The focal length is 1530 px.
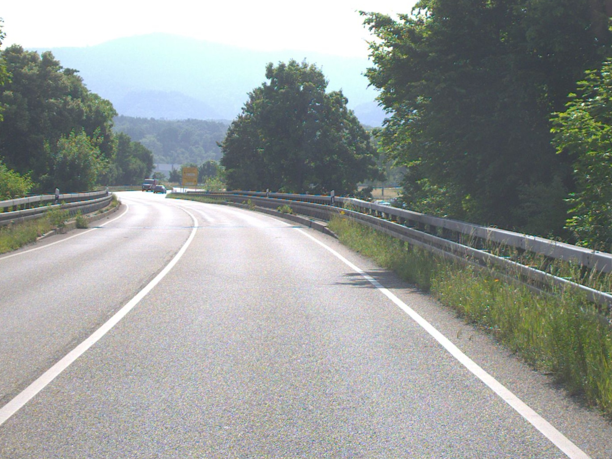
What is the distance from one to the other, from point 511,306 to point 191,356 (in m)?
4.17

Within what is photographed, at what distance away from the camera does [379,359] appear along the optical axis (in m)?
13.8

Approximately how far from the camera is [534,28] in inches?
1109

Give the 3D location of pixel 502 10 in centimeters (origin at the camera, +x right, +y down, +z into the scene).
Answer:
(390, -432, 3037)

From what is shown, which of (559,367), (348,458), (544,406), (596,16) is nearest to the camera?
(348,458)

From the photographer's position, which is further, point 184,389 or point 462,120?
point 462,120

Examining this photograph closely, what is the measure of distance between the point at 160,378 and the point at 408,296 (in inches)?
377

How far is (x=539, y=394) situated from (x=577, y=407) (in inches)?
25.9

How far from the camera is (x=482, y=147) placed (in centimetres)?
2914

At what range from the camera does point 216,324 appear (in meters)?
16.9

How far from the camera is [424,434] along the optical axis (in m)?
9.60

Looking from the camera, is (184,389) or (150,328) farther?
(150,328)

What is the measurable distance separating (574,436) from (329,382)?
284cm

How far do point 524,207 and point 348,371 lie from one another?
50.5 feet

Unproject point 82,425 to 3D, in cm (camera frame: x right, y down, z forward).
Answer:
(-141, 123, 968)

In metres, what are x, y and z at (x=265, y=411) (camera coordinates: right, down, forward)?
(-0.28, 1.23, 10.49)

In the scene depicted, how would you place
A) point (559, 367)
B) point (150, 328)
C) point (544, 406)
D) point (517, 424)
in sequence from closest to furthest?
point (517, 424)
point (544, 406)
point (559, 367)
point (150, 328)

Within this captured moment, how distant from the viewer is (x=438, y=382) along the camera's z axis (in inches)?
483

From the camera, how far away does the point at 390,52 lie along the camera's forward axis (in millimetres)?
31778

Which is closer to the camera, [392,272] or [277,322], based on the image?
[277,322]

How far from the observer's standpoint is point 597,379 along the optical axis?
11273 mm

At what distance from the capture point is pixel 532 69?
93.1 ft

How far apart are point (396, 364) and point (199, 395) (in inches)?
105
